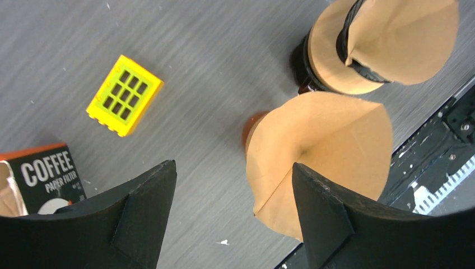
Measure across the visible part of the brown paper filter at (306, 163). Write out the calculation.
True size ≈ 10.9 cm
Opposite edges: (253, 193), (389, 118)
Size in pixels = √((389 - 253)² + (193 - 118)²) = 155 px
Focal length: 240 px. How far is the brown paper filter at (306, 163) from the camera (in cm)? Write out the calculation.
Depth = focal length × true size / size in pixels = 240 × 10.9 / 155 = 16.9 cm
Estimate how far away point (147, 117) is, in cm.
38.1
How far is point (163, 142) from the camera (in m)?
0.388
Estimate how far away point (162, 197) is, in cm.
12.2
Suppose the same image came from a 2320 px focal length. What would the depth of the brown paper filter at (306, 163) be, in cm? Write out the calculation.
Depth = focal length × true size / size in pixels = 2320 × 10.9 / 155 = 163.1 cm
